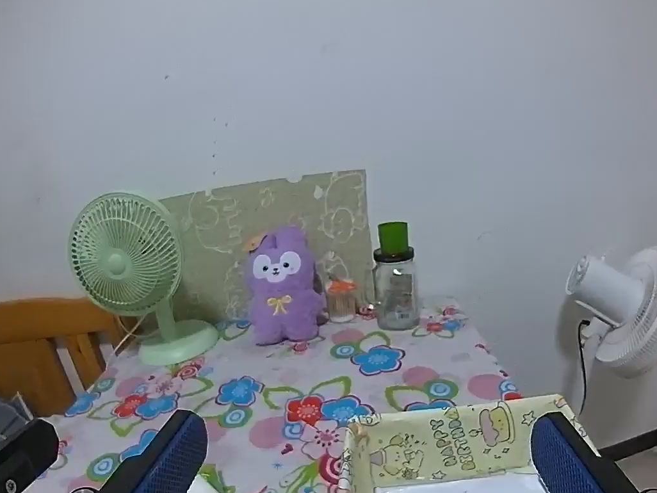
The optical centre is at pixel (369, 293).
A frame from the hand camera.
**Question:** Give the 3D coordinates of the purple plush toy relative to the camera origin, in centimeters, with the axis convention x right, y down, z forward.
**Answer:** (-14.1, 0.8, 68.6)

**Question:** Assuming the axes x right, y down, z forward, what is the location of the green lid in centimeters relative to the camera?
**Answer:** (4.5, -11.3, 65.8)

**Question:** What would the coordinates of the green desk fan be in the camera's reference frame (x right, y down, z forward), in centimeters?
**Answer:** (-38.4, -9.7, 53.0)

